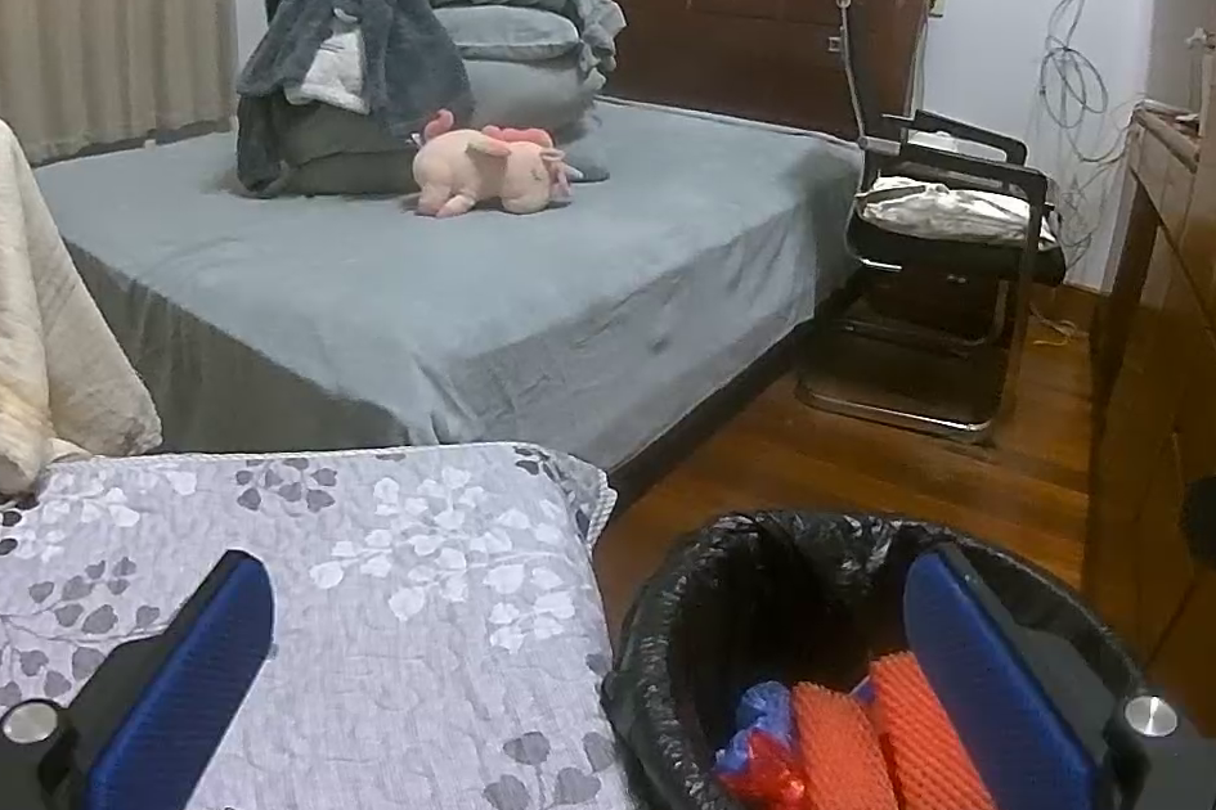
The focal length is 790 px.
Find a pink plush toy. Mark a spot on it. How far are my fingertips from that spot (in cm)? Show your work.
Where the fingertips would meet: pixel (585, 531), depth ~ 13.1 cm
Pink plush toy: pixel (462, 167), depth ~ 142.2 cm
Ahead = object depth - fingertip depth = 142.2 - 13.1 = 129.1 cm
Right of the fingertips ~ -22.9 cm
Down from the fingertips ~ -32.7 cm
Total distance = sqrt(ahead**2 + right**2 + down**2) = sqrt(129.1**2 + (-22.9)**2 + (-32.7)**2) = 135.1 cm
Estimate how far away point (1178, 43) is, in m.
1.69
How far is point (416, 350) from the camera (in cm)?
89.6
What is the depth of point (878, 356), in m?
1.95
